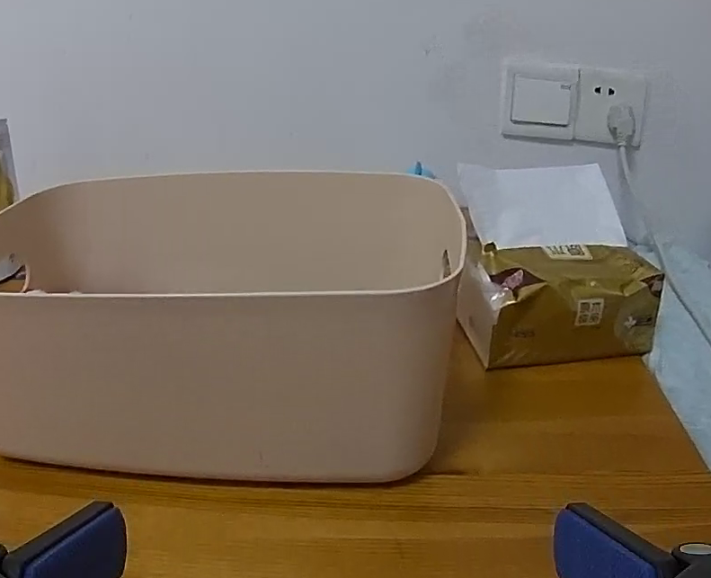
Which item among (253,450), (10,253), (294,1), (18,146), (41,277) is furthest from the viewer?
(18,146)

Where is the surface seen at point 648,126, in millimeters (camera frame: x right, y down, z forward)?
(341, -196, 719)

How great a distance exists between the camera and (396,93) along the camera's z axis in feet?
2.344

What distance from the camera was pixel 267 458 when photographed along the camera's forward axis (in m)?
0.317

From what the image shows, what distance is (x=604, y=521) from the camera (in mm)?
113

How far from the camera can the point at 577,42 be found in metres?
0.683

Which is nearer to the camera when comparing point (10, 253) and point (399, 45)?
point (10, 253)

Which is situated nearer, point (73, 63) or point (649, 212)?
point (73, 63)

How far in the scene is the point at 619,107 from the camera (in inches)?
27.64

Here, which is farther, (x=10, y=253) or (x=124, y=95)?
(x=124, y=95)

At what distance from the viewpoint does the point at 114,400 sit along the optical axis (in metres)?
0.302

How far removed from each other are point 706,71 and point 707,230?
203 mm

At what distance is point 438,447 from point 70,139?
594 mm

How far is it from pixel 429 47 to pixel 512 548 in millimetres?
553

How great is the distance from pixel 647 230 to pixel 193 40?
576 mm

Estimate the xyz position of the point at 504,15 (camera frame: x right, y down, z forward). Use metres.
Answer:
(0.160, -0.299, 0.675)

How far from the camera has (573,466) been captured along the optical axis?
0.347m

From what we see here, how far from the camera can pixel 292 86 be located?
71.2 cm

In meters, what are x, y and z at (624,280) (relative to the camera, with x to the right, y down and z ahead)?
(0.181, -0.008, 0.430)

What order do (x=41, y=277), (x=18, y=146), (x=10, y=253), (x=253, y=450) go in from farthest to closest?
(x=18, y=146), (x=41, y=277), (x=10, y=253), (x=253, y=450)

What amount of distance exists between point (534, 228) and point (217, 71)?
1.347ft

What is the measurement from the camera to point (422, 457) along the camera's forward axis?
1.075ft

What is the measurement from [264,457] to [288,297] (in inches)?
3.62
